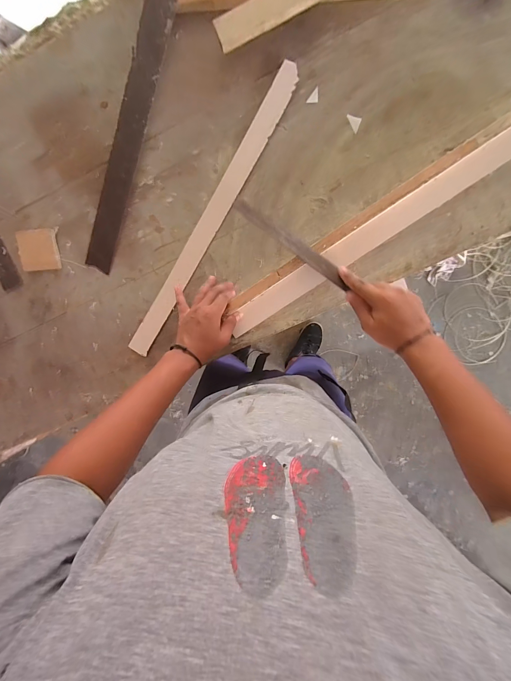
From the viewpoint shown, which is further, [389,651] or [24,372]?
[24,372]

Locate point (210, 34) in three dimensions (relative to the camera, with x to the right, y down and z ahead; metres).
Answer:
(-0.072, -0.490, 0.454)

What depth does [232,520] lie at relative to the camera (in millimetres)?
204

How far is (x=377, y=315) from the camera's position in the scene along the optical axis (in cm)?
39.4

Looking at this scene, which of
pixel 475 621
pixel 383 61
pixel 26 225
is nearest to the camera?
pixel 475 621

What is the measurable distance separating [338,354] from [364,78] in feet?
3.289

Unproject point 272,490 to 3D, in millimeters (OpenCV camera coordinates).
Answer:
(14, 125, 236)

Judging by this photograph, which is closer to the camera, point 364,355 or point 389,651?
point 389,651

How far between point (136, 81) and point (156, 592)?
2.148ft

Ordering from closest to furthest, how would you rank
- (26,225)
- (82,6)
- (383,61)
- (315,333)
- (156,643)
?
(156,643) → (383,61) → (26,225) → (82,6) → (315,333)

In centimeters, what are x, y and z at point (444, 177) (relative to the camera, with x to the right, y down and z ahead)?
(30.5, -26.2, 45.7)

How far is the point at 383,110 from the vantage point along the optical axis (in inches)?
18.27

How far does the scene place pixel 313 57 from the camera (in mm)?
456

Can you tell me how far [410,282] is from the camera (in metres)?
1.270

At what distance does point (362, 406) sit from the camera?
133.7 cm

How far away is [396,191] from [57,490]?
0.587 meters

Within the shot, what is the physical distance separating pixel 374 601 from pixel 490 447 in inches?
10.22

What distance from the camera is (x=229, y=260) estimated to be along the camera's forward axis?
51.0 cm

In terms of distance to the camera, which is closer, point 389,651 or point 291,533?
point 389,651

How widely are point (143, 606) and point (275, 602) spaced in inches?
2.88

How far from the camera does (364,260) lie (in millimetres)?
487

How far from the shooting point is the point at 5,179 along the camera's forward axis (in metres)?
0.508

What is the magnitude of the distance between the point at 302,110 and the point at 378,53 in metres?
0.138
